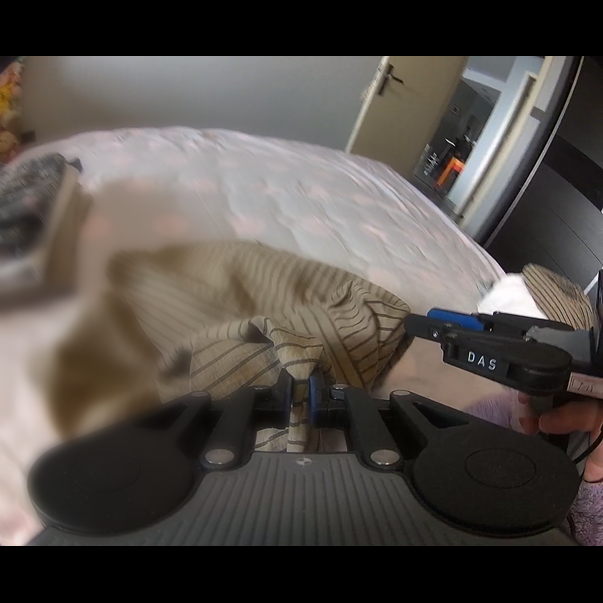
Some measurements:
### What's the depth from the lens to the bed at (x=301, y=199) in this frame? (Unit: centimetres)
64

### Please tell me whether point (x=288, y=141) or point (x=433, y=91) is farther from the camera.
point (x=433, y=91)

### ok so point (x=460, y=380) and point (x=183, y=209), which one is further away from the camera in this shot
point (x=183, y=209)

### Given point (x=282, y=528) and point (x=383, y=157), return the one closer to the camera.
point (x=282, y=528)

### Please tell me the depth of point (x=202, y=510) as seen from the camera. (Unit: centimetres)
4

